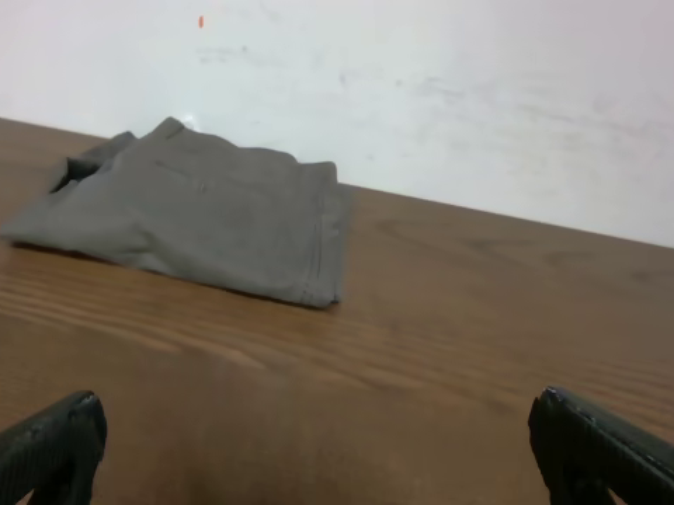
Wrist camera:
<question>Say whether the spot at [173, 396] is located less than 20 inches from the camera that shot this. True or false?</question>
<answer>True.</answer>
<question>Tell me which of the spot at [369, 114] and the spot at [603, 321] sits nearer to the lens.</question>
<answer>spot at [603, 321]</answer>
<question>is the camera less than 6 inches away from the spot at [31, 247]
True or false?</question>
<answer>False.</answer>
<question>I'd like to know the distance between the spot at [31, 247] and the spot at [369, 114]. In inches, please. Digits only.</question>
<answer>15</answer>
